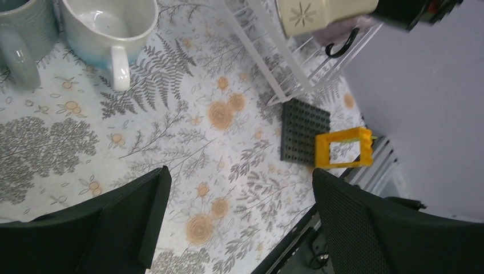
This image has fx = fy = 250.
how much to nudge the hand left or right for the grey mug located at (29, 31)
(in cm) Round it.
Left: 19 centimeters.

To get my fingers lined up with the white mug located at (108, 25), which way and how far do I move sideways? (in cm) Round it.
Left: 17 centimeters.

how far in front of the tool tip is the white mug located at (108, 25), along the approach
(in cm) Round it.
Approximately 23 centimeters.

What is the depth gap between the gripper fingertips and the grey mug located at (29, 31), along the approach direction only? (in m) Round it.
Approximately 0.14 meters.

